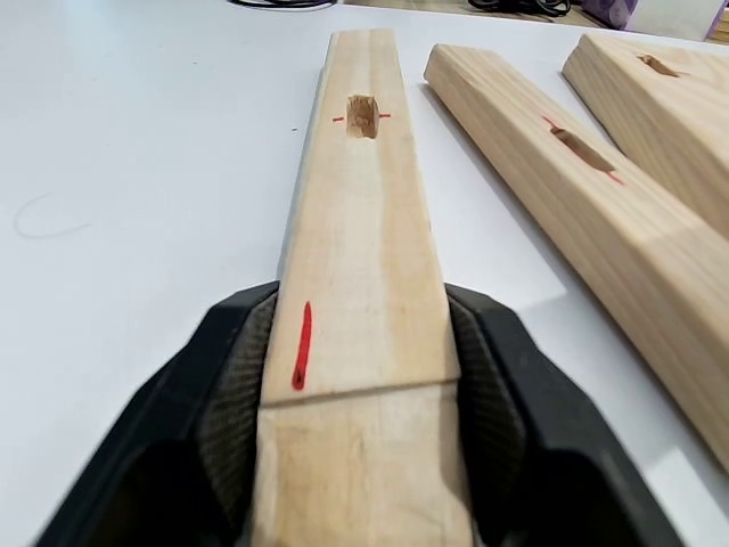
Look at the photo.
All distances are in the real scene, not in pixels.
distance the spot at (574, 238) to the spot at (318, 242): 97 mm
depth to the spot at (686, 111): 182 mm
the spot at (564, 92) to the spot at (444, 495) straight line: 299 mm
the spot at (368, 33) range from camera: 209 mm
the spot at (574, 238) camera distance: 129 mm
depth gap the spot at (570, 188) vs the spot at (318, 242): 34 mm
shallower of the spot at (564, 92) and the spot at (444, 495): the spot at (444, 495)
